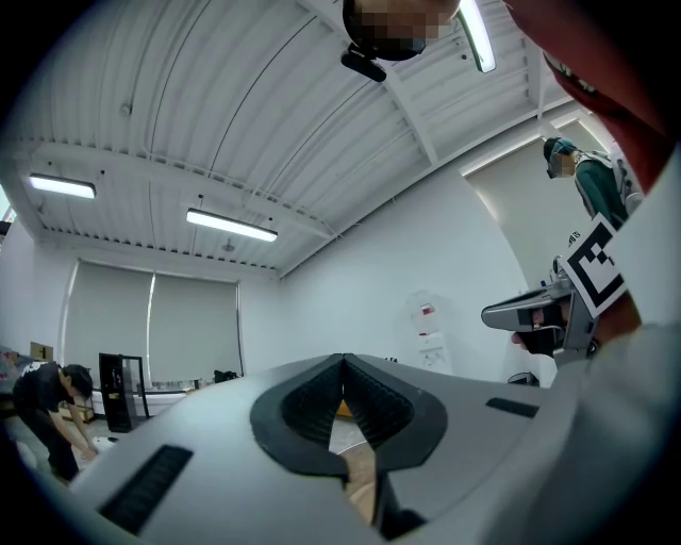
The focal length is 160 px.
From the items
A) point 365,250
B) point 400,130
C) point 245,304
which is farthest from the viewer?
point 245,304

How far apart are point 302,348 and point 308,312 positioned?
705 mm

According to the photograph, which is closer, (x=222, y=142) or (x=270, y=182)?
(x=222, y=142)

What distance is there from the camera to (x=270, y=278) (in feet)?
10.804

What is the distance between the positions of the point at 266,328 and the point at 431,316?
9.269ft

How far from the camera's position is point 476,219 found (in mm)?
1387

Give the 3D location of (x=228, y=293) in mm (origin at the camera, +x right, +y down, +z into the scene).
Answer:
(-2100, 350, 2624)

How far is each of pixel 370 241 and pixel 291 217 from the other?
1177 mm

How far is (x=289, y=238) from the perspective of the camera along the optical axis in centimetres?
286.0

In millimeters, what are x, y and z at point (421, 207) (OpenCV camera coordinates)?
(1001, -842, 1803)

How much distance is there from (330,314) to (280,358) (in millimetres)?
1464

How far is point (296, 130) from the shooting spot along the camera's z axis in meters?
1.231

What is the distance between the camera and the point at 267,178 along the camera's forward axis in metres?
1.663

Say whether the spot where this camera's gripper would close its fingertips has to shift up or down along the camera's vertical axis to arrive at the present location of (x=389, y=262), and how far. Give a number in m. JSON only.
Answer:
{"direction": "up", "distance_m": 0.208}

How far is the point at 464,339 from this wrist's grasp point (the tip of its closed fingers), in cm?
185.9

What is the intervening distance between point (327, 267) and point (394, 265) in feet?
3.918

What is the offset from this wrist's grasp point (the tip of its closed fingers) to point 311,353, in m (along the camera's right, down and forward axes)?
(-0.546, 1.362, 2.558)

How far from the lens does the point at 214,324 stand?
230.7cm

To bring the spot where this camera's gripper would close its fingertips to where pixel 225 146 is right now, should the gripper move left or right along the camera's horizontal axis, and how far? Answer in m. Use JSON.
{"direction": "left", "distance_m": 1.191}

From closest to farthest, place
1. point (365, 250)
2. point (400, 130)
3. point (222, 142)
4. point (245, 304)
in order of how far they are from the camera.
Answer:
point (222, 142) → point (400, 130) → point (365, 250) → point (245, 304)

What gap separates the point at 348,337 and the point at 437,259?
62.49 inches

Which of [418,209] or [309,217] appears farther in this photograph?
[309,217]

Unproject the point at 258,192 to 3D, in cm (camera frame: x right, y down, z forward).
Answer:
(-106.7, -105.5, 179.6)

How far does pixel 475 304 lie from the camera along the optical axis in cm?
133.2

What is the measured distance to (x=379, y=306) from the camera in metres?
2.019

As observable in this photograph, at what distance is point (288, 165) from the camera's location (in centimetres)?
157.6

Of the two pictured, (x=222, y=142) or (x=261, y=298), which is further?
(x=261, y=298)
